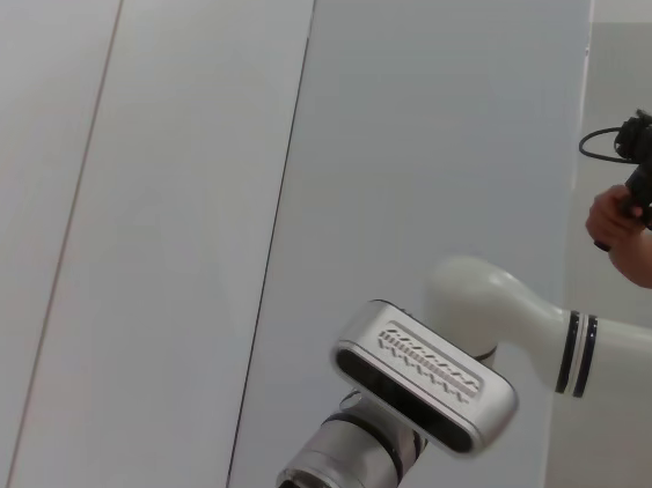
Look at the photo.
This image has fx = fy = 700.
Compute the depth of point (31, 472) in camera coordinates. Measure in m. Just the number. 0.590
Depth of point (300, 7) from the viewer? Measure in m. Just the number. 0.998
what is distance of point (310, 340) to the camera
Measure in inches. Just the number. 37.3
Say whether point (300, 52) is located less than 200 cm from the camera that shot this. Yes.
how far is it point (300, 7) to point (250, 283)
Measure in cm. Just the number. 39.6
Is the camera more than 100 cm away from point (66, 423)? No.
